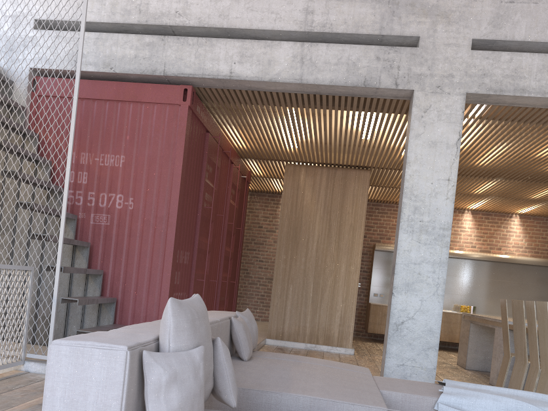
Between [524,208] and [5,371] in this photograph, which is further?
[524,208]

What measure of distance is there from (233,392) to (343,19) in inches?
189

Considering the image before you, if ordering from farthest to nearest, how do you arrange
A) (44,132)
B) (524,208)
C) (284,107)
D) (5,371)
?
(524,208) → (284,107) → (44,132) → (5,371)

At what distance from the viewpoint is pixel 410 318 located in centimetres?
595

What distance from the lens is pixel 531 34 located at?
6245 millimetres

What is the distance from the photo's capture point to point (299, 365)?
438 centimetres

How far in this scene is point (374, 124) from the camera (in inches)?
303

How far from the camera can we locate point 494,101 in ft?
21.0

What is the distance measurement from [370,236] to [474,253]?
2.39m

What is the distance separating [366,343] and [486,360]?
3184mm

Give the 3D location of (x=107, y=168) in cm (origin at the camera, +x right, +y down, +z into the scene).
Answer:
(-191, -42, 664)

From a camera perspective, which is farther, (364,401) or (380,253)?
(380,253)

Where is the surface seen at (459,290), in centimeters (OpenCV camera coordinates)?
(424, 193, 1314)

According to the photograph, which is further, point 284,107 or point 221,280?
point 221,280

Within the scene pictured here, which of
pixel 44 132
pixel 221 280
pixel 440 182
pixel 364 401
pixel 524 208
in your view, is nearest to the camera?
pixel 364 401

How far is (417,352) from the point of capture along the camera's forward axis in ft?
19.3

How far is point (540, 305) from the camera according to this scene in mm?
5479

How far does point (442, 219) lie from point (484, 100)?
1.38m

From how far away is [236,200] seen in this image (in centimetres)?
1023

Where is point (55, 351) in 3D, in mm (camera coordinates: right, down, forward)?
(-855, 567, 2164)

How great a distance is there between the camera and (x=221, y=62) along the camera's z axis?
21.5 ft

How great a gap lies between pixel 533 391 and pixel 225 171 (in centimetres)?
539

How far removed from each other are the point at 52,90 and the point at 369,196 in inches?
316
